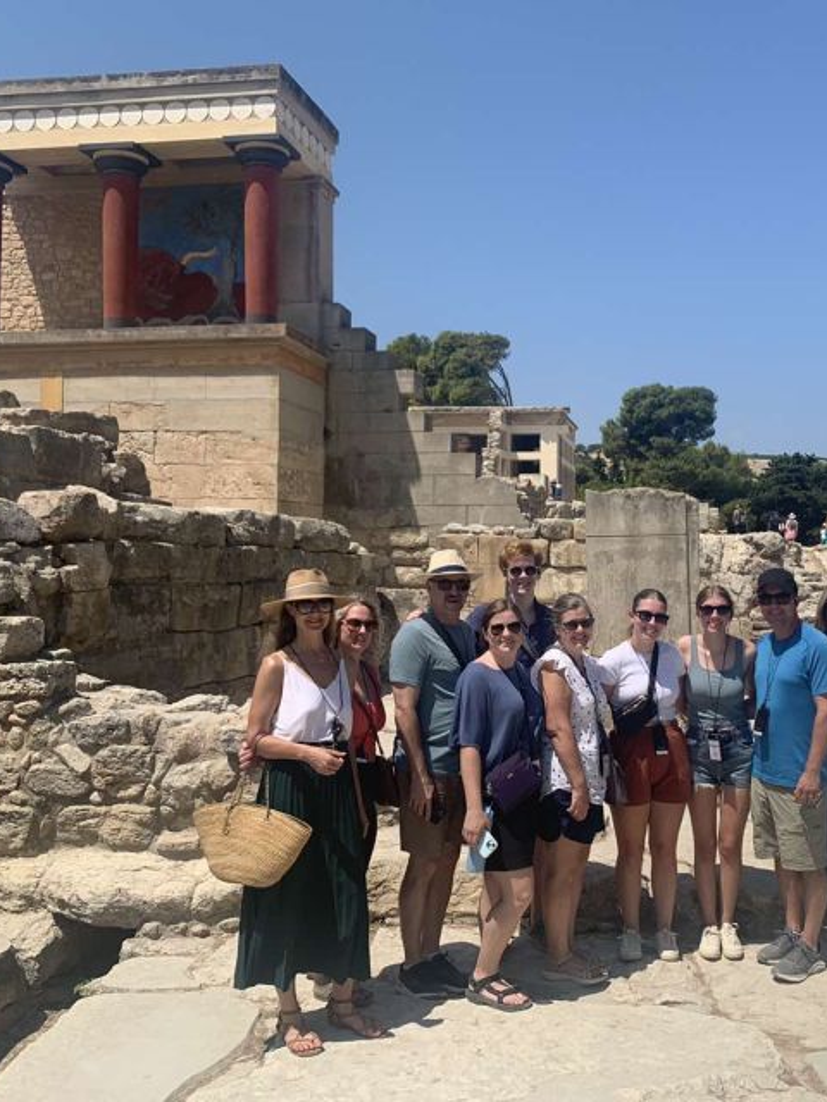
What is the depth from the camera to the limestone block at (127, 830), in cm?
457.4
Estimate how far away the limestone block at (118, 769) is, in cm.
459.8
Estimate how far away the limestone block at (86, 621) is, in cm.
580.9
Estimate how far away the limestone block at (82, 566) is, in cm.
577.3
